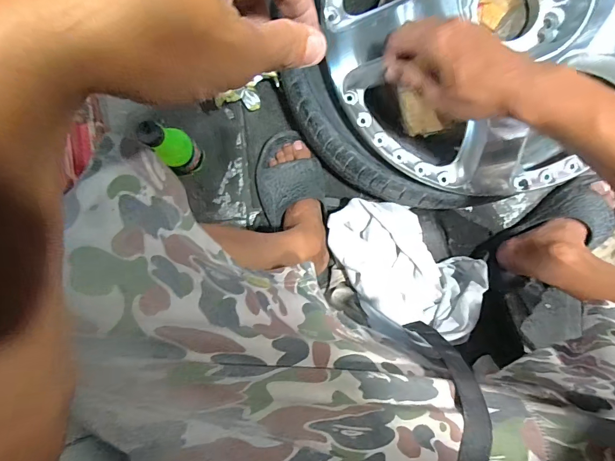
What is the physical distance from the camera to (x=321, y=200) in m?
0.599

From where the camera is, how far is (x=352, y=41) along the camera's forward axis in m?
0.500

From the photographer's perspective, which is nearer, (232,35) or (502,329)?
(232,35)

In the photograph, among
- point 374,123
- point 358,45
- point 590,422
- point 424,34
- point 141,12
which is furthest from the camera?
point 358,45

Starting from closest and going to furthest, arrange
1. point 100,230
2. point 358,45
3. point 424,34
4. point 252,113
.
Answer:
point 100,230
point 424,34
point 358,45
point 252,113

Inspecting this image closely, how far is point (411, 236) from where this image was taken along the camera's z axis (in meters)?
0.581

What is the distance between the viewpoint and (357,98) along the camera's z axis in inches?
17.70

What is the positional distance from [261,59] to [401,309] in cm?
45.7

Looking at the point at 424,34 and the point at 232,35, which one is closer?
the point at 232,35

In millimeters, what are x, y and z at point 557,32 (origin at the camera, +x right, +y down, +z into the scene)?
(308, -244, 453)

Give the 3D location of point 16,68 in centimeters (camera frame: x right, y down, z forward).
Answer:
(-7.2, -4.0, 8.4)

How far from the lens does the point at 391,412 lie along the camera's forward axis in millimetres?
230

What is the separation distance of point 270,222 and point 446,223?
0.330 metres

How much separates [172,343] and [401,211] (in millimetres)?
485

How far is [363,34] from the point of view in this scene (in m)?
0.490

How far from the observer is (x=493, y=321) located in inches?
27.20

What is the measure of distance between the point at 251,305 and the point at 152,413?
9.5 centimetres

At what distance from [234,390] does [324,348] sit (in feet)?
0.246

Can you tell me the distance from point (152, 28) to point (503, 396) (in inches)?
13.40

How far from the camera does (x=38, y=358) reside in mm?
139

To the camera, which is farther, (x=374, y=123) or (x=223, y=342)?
(x=374, y=123)

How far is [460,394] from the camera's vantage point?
0.264m

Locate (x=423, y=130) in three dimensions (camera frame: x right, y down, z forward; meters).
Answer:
(0.151, -0.131, 0.469)
